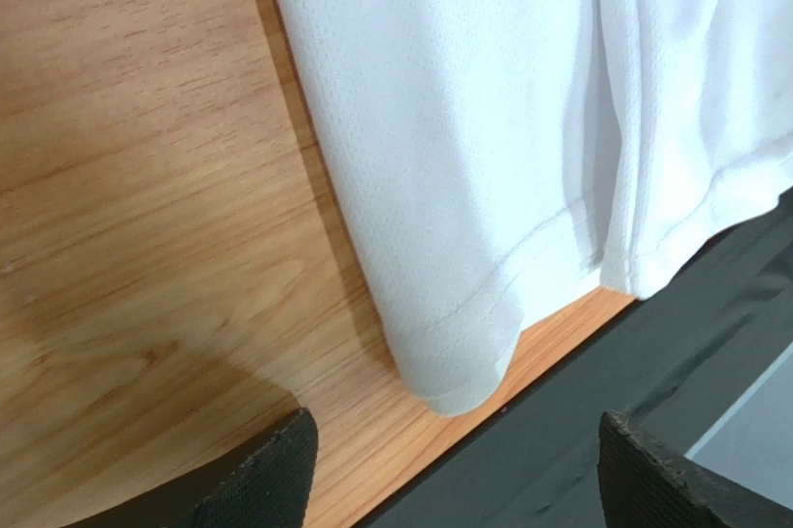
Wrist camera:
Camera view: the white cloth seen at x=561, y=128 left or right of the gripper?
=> Right
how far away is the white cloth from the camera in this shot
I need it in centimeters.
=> 15.9cm
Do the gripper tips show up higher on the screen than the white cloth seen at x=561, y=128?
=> No
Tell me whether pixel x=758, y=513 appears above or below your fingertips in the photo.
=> Below
